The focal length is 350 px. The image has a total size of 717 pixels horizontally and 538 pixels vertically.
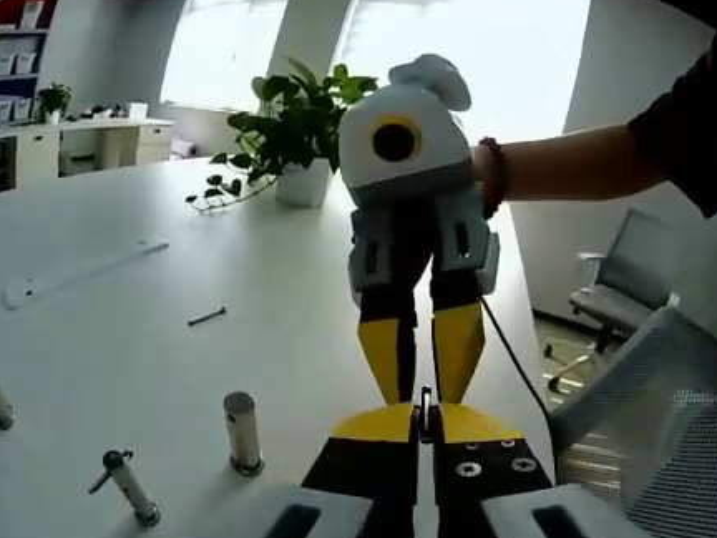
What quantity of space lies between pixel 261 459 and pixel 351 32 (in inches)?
115.32

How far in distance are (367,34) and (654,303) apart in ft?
9.003

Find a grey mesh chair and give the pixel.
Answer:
(677, 462)

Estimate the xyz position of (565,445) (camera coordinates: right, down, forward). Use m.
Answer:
(0.191, 0.177, 0.267)

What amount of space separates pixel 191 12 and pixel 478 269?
466.9 centimetres

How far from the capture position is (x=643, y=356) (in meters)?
0.237

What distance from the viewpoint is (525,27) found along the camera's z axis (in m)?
1.843

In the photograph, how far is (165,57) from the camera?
3264 mm

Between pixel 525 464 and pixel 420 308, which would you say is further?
pixel 420 308

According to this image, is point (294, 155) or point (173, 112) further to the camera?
point (173, 112)

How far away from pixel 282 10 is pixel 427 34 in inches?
58.04

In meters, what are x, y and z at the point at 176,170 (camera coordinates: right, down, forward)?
(-0.596, -0.301, 0.992)

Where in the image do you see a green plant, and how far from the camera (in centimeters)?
[281, 128], 73.5 centimeters

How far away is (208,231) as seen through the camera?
0.594 meters

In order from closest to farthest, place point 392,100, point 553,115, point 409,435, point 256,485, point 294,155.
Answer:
point 409,435 < point 392,100 < point 256,485 < point 294,155 < point 553,115

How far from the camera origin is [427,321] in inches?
18.24

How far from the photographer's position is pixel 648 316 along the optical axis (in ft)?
4.453

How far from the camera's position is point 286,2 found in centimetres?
242.9

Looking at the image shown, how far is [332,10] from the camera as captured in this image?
2.297 metres

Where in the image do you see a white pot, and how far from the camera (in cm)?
(304,186), 83.0 cm
